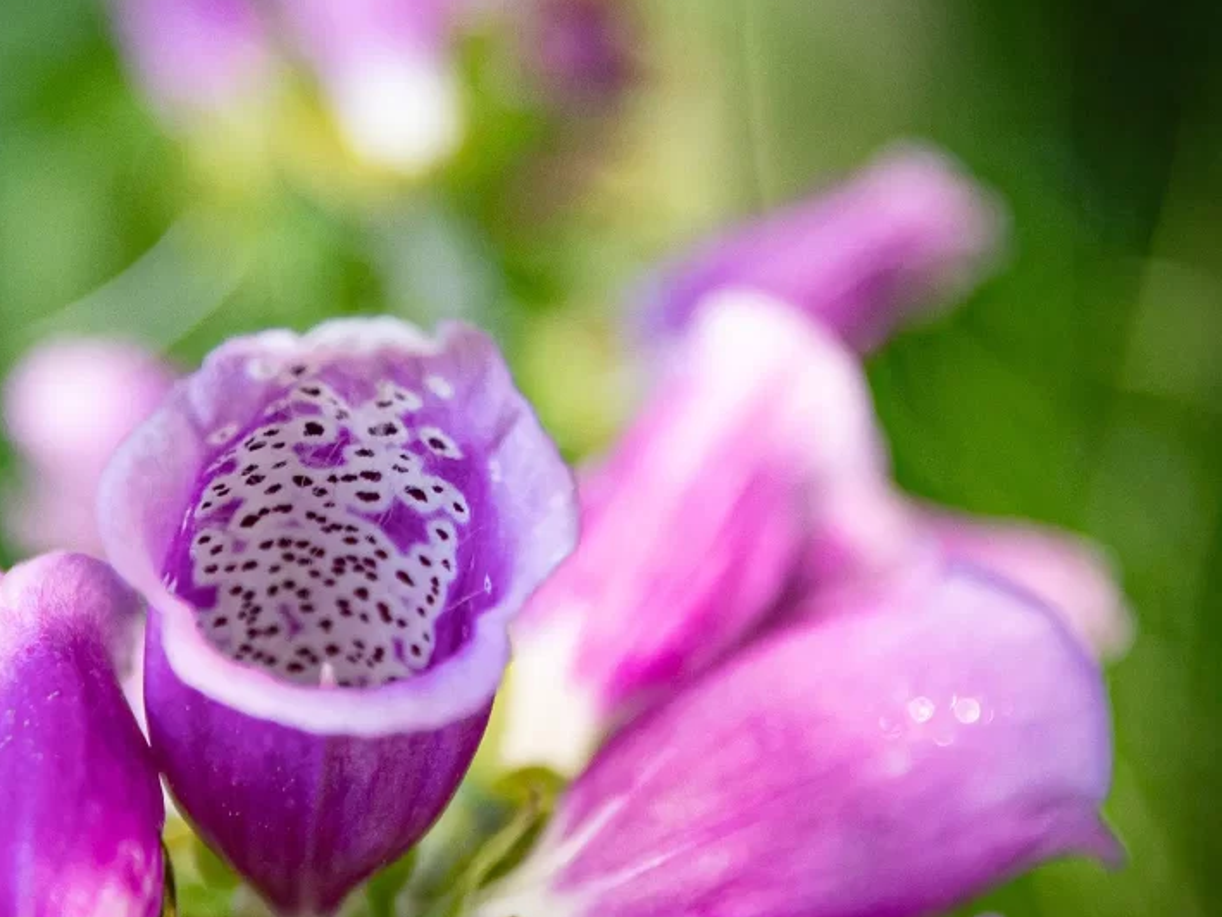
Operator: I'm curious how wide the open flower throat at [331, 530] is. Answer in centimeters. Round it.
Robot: 2
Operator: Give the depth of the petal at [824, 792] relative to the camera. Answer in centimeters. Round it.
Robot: 19
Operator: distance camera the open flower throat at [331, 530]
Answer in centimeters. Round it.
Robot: 18
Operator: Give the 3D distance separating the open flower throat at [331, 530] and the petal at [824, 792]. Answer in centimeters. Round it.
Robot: 4
